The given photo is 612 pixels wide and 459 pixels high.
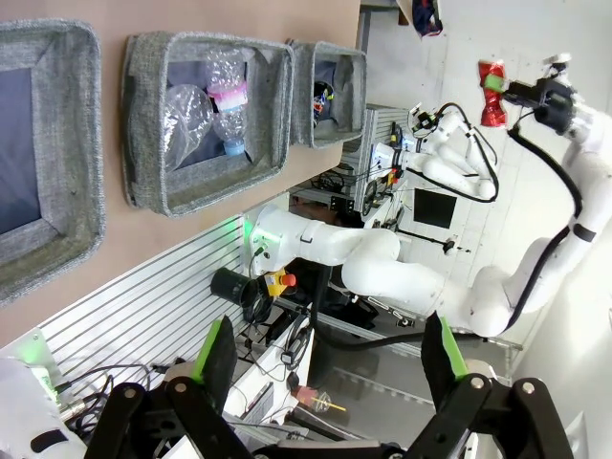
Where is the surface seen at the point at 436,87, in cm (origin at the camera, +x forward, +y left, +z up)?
(313.3, -127.1, 148.6)

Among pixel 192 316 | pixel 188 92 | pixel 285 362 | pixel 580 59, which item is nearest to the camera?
pixel 188 92

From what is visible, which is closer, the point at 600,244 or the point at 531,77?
the point at 600,244

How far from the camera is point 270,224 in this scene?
38.06 inches

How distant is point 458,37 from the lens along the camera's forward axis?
9.298 feet

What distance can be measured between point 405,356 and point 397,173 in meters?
2.146

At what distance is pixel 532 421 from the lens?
7.3 centimetres

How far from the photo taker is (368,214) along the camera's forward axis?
2.184 metres

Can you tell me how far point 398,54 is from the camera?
3189 mm

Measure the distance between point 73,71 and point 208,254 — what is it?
2.085 feet

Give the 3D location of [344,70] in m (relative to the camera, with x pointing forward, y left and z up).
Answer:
(0.825, -0.088, 0.424)

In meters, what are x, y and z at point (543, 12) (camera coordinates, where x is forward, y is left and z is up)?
(2.297, -2.266, 2.157)

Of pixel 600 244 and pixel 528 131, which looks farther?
pixel 528 131

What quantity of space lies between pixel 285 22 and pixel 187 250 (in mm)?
540

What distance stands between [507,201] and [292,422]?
9.627 feet

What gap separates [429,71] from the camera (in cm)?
310.3

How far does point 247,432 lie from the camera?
2.576 feet

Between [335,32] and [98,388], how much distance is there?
0.995 metres

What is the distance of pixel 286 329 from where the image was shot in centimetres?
119.6

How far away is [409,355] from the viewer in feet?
11.381

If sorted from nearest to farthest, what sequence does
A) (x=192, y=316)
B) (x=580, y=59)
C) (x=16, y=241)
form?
(x=16, y=241)
(x=192, y=316)
(x=580, y=59)

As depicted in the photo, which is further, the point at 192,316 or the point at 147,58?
the point at 192,316

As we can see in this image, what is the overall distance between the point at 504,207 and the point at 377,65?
78.29 inches
